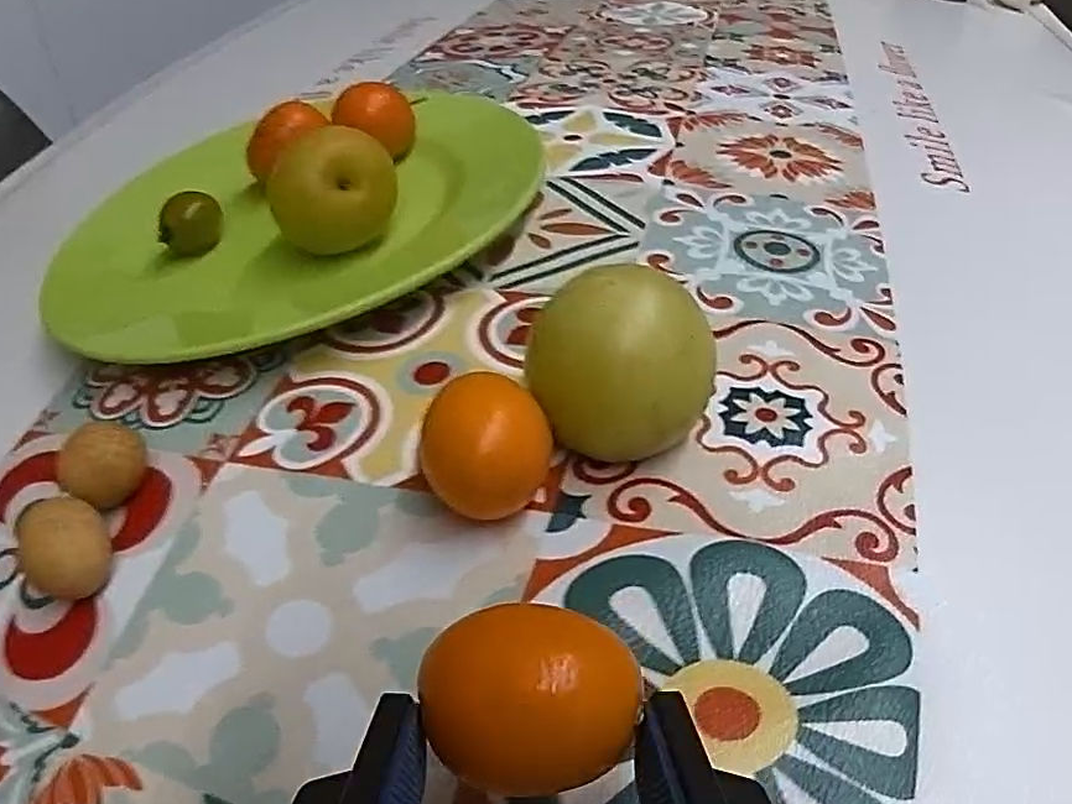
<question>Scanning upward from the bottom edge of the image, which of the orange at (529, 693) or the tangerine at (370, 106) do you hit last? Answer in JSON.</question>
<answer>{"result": "the tangerine"}</answer>
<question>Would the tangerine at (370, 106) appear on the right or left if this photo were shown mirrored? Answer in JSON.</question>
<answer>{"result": "right"}</answer>
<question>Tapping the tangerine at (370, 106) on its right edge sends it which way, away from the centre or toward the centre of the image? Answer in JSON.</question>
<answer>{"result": "away from the centre"}</answer>
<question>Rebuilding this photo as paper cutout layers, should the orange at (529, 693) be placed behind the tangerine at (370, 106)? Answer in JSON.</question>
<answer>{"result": "no"}</answer>
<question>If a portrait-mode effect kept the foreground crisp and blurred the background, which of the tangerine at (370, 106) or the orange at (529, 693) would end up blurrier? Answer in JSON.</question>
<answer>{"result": "the tangerine"}</answer>
